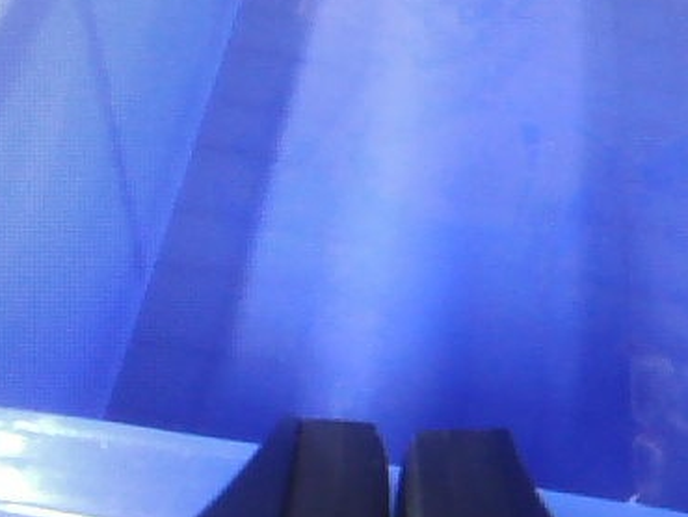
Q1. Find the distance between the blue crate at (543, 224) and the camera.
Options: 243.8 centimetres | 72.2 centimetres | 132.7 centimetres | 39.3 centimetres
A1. 39.3 centimetres

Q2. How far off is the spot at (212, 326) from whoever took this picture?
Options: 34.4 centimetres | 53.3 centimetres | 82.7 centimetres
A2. 34.4 centimetres

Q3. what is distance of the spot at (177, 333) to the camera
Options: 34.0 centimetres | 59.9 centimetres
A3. 34.0 centimetres

